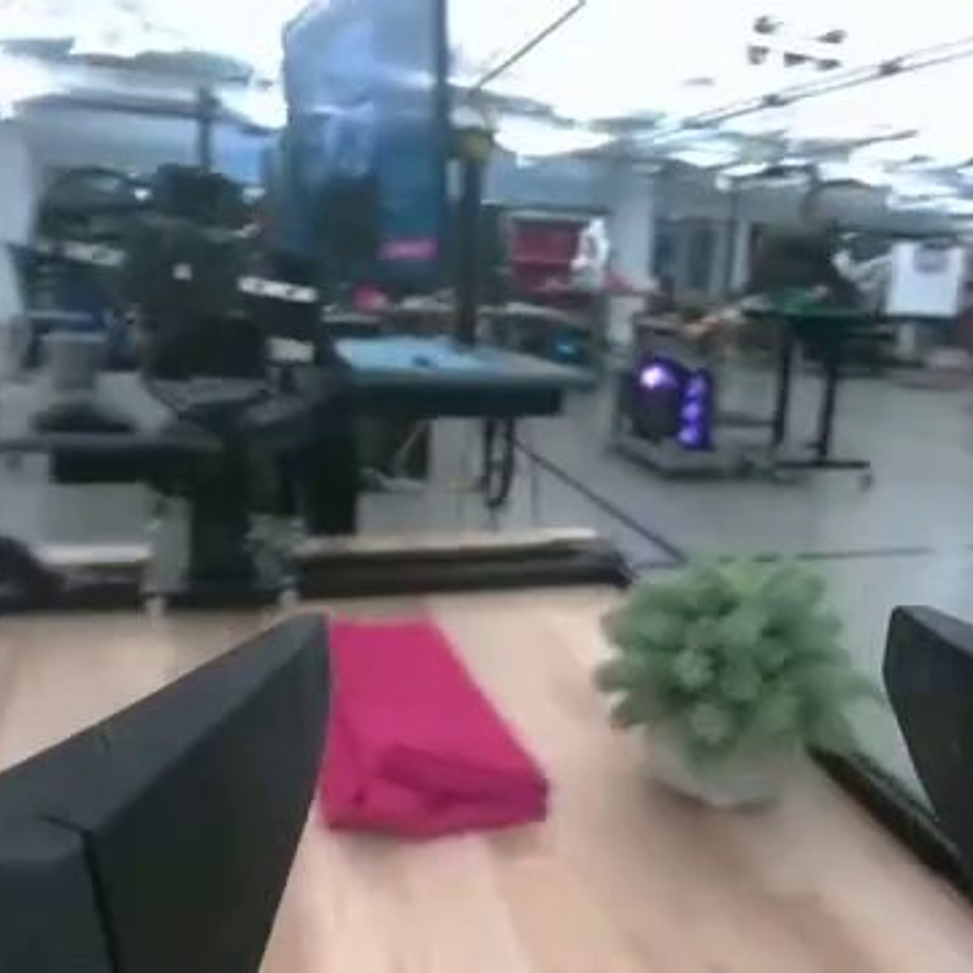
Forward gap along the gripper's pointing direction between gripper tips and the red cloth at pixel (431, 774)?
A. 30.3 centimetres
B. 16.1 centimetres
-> A. 30.3 centimetres
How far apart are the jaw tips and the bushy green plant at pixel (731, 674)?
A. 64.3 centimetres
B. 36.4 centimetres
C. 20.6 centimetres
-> B. 36.4 centimetres
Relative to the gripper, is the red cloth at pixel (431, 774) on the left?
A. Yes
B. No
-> A. Yes
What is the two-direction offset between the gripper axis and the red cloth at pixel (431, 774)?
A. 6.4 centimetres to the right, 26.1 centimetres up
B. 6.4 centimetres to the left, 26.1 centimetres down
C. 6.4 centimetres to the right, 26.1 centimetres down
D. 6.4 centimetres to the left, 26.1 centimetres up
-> B. 6.4 centimetres to the left, 26.1 centimetres down
